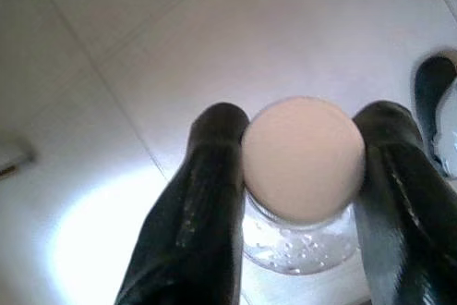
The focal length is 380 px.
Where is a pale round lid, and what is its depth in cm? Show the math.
Position in the image: (303, 146)
Edge pixels: (303, 97), (303, 223)
Apparent span = 223 − 97 = 126 px
Actual span ≈ 2.9 cm
Depth = focal length × actual span / apparent span = 380 × 2.9 / 126 = 8.7 cm
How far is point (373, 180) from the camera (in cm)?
7.5
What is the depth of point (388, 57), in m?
0.614
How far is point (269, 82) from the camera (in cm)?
66.2
